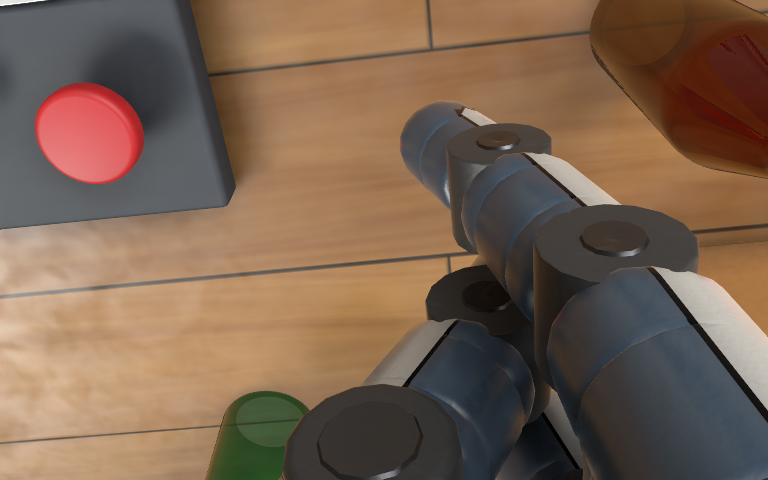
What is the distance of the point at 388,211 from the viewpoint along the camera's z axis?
0.451m

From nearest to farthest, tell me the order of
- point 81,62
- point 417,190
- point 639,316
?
point 639,316, point 81,62, point 417,190

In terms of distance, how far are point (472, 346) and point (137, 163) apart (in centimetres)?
35.0

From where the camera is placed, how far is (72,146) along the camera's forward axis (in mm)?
363

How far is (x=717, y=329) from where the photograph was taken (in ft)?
0.202

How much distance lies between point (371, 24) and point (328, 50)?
0.029m

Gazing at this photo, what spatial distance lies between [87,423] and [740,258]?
0.495 meters

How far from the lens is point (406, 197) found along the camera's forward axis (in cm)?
44.6

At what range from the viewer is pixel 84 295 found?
19.18 inches

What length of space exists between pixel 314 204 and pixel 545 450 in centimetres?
35.0

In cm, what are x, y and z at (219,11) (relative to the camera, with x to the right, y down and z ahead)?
(-9.2, -12.8, 38.8)

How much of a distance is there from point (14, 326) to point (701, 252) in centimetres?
48.2

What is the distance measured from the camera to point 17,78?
14.95 inches

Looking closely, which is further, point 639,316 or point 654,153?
point 654,153

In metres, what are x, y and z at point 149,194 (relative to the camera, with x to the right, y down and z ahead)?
(-0.141, -0.027, 0.415)

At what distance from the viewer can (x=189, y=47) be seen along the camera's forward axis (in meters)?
0.374

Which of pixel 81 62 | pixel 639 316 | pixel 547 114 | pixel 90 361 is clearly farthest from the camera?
pixel 90 361

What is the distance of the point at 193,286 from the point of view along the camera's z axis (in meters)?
0.482

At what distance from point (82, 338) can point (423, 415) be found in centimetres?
48.1

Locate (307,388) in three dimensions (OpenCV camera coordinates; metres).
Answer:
(-0.059, 0.114, 0.529)

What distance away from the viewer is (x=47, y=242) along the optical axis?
0.466m

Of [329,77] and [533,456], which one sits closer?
[533,456]

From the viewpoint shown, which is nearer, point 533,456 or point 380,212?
point 533,456
